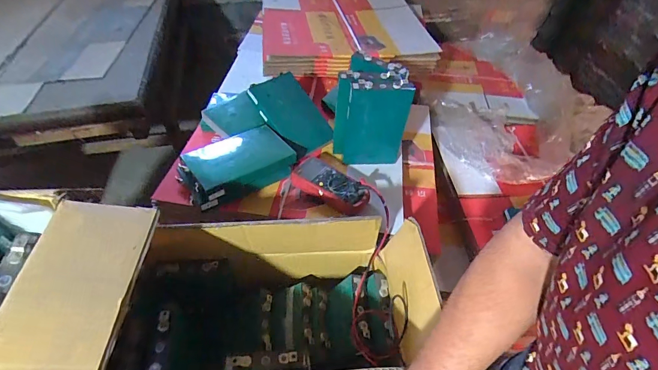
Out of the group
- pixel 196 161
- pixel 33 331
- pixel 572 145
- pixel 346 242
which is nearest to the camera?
pixel 33 331

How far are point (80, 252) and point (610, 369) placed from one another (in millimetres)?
555

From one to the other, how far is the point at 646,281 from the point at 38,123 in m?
1.482

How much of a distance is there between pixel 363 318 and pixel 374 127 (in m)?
0.418

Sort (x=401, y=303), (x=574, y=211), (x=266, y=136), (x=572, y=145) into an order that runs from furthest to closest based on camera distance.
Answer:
(x=572, y=145) → (x=266, y=136) → (x=401, y=303) → (x=574, y=211)

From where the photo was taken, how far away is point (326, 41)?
117.4 cm

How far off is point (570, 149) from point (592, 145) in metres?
1.012

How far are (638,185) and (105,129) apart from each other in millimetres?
1446

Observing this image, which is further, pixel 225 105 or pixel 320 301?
pixel 225 105

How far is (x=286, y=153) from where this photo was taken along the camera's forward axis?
799 mm

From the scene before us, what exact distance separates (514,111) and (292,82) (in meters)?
0.880

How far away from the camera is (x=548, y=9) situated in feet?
6.918

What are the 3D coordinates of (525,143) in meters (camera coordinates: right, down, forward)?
(0.679, -0.144, 1.216)

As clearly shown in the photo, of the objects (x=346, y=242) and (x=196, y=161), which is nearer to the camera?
(x=346, y=242)

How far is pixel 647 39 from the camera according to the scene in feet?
5.632

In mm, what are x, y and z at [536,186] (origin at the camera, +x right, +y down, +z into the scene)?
(603, 4, 1027)

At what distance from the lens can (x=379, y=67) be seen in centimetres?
78.9

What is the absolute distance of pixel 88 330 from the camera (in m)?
0.394

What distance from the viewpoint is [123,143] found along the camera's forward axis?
1.677 m

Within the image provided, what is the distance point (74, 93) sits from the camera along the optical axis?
1.268 meters

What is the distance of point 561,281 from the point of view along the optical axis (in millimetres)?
290

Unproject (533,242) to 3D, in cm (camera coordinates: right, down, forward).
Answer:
(21.5, 6.1, 37.1)

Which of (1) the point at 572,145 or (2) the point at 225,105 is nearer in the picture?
(2) the point at 225,105
